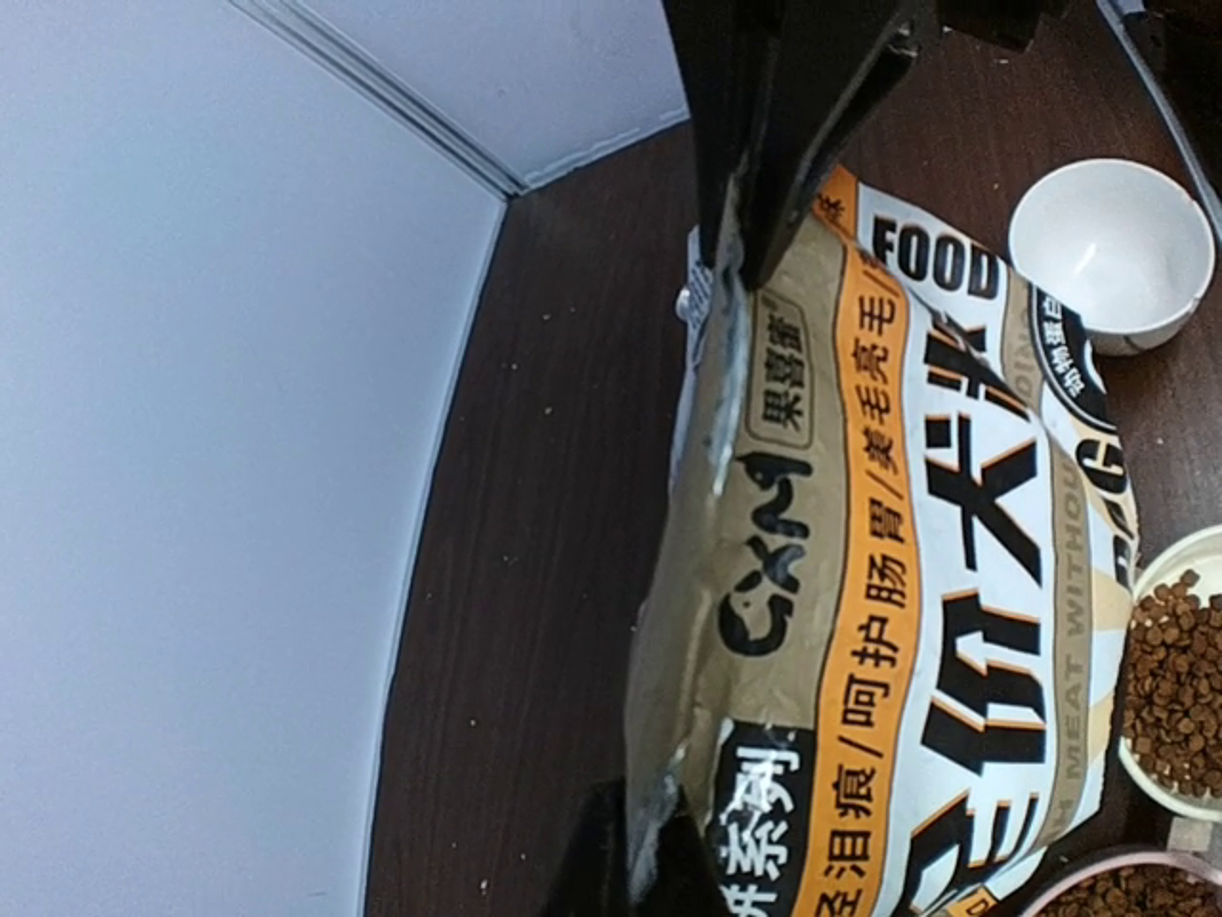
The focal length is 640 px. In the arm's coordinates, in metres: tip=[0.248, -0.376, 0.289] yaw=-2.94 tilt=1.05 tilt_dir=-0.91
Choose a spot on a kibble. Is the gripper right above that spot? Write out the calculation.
Kibble: at (1165, 725)
Where the gripper would land: (949, 766)
Error right in the picture ≈ 0.111 m
Error up in the picture ≈ 0.000 m
Picture right, in the arm's axes = (cos(yaw), sin(yaw)) = (cos(-2.94), sin(-2.94)) = (-0.980, -0.200)
Picture up, in the arm's axes = (-sin(yaw), cos(yaw)) = (0.200, -0.980)
Move = error right × picture right + error up × picture up = 0.111 × (-0.980, -0.200) + 0.000 × (0.200, -0.980) = (-0.109, -0.022) m
New position = tip + move = (0.248, -0.376) + (-0.109, -0.022) = (0.139, -0.398) m
Distance to move = √((-0.109)² + (-0.022)²) = 0.111 m
Lined up (within 0.02 m)? 0.111 ≥ 0.02, so no
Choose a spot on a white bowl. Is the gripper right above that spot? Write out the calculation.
White bowl: at (1104, 234)
Where the gripper would land: (949, 766)
Error right in the picture ≈ 0.167 m
Error up in the picture ≈ 0.264 m
Picture right, in the arm's axes = (cos(yaw), sin(yaw)) = (cos(-2.94), sin(-2.94)) = (-0.980, -0.200)
Picture up, in the arm's axes = (-sin(yaw), cos(yaw)) = (0.200, -0.980)
Move = error right × picture right + error up × picture up = 0.167 × (-0.980, -0.200) + 0.264 × (0.200, -0.980) = (-0.111, -0.292) m
New position = tip + move = (0.248, -0.376) + (-0.111, -0.292) = (0.137, -0.668) m
Distance to move = √((-0.111)² + (-0.292)²) = 0.312 m
Lined up (within 0.02 m)? 0.312 ≥ 0.02, so no
